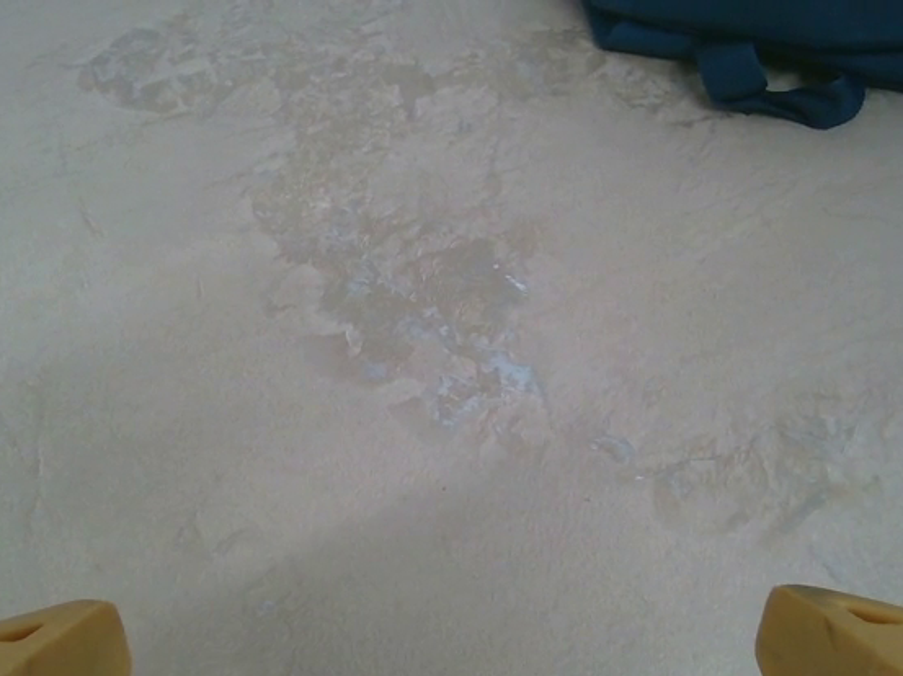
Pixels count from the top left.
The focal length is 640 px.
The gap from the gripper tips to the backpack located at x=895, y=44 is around 0.373m.
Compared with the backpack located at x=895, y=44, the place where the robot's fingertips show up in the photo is lower.
